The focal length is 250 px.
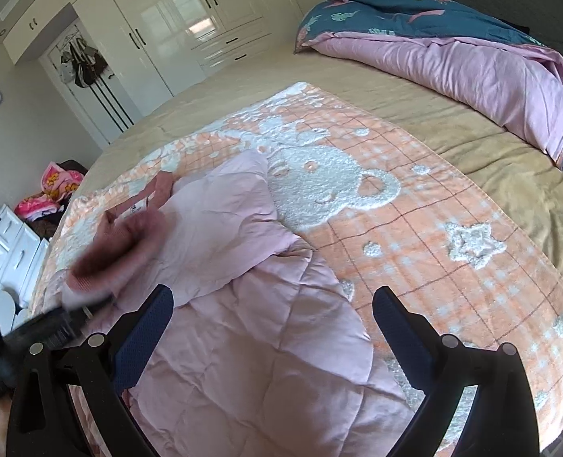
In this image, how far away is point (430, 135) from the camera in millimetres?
313

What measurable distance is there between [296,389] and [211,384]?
0.271ft

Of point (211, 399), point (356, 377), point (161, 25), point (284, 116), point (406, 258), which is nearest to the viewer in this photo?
point (356, 377)

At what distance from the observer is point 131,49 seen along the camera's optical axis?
5.221 feet

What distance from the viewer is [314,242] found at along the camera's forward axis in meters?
0.272

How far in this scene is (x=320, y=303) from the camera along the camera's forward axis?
19.0cm

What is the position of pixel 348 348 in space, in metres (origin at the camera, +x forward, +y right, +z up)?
(0.154, 0.047, -0.084)

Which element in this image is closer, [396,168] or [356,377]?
[356,377]

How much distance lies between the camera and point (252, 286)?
0.226m

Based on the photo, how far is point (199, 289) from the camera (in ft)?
0.799

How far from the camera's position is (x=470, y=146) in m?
0.269

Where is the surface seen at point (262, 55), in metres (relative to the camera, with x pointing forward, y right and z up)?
(1.247, -0.110, 1.057)

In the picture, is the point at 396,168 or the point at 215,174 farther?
the point at 215,174

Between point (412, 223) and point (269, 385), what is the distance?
0.204 m

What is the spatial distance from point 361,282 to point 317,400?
117mm

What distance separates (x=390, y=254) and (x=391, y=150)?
173 millimetres

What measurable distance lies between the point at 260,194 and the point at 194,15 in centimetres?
246.7

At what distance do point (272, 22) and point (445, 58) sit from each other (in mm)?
2288

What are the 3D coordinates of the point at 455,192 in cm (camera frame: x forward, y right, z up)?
(23.4, 20.2, 3.9)

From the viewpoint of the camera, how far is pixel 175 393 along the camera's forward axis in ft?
0.604

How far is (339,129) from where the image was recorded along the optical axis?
1.307ft

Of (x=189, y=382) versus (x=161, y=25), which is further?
(x=161, y=25)

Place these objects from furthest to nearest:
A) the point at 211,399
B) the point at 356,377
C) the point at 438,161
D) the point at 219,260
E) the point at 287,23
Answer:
the point at 287,23 > the point at 438,161 > the point at 219,260 > the point at 211,399 > the point at 356,377
